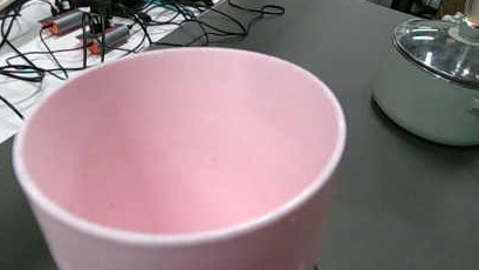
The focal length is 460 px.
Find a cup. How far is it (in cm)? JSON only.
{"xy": [183, 198], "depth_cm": 15.0}
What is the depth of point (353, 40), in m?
1.078
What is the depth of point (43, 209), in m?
0.078
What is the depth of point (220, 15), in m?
1.082
